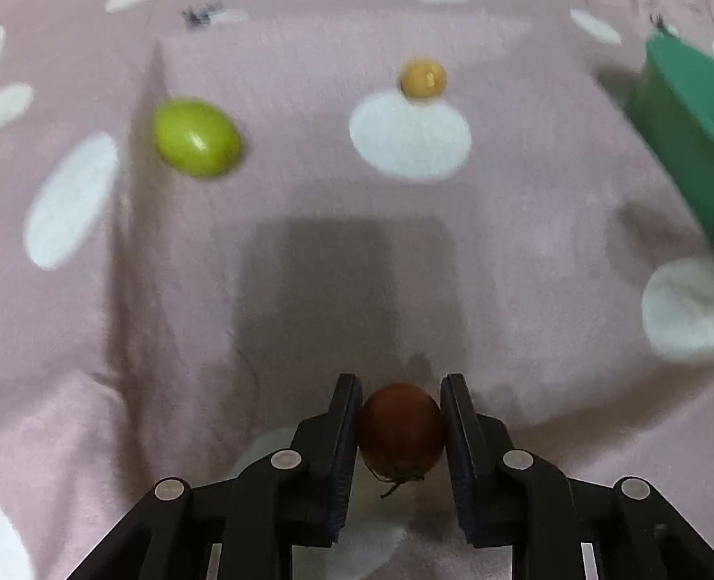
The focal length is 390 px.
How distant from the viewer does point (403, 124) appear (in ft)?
0.678

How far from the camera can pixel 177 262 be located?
16.0 centimetres

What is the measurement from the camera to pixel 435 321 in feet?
0.520

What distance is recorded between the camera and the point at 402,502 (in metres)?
0.110

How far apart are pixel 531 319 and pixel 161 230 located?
0.170 m

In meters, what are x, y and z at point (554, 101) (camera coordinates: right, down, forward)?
(0.119, -0.118, 0.201)

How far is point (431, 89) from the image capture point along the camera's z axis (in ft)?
0.669

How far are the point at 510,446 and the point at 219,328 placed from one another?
116 mm

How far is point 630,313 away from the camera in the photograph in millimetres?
158

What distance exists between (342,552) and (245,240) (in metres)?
0.130

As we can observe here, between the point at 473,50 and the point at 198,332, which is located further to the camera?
the point at 473,50

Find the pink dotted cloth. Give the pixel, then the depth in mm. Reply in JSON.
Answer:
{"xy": [310, 263], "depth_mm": 167}

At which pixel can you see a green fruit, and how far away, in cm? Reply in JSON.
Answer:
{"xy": [196, 139], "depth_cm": 16.1}

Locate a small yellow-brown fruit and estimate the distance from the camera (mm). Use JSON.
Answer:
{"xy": [423, 80], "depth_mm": 201}

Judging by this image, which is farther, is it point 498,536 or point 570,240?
point 570,240

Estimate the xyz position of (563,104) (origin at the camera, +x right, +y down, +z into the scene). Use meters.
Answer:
(0.124, -0.115, 0.199)

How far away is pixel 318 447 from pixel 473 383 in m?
0.083

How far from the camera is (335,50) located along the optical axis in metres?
0.213

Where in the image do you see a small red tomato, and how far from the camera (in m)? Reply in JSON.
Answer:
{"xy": [402, 426], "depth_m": 0.104}

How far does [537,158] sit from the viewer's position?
19.3 cm

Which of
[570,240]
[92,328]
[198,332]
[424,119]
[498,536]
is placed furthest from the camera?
[424,119]
